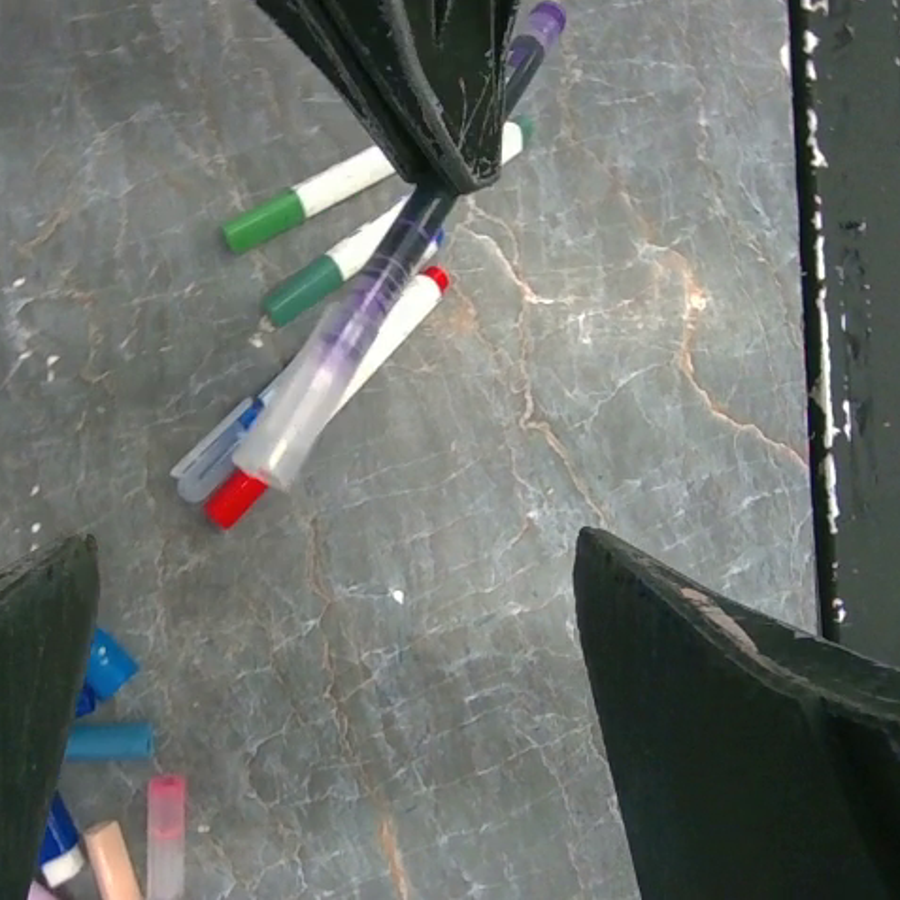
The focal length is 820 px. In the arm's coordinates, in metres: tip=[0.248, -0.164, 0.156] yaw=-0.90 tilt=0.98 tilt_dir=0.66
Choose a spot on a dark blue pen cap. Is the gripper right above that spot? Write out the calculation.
Dark blue pen cap: at (112, 665)
Going straight down, the gripper lands at: (332, 539)
Offset right in the image ~ -0.075 m
Offset up in the image ~ -0.041 m
Image right, in the arm's axes = (cos(yaw), sin(yaw)) = (cos(-0.90), sin(-0.90)) = (0.622, -0.783)
Image up, in the arm's axes = (-sin(yaw), cos(yaw)) = (0.783, 0.622)
Move = offset right * image right + offset up * image up = -0.075 * (0.622, -0.783) + (-0.041) * (0.783, 0.622) = (-0.079, 0.033) m
Goal = tip + move = (0.248, -0.164) + (-0.079, 0.033) = (0.169, -0.131) m
Length of the move = sqrt((-0.079)**2 + 0.033**2) = 0.086 m
Lined up (within 0.02 m)? 0.086 >= 0.02, so no
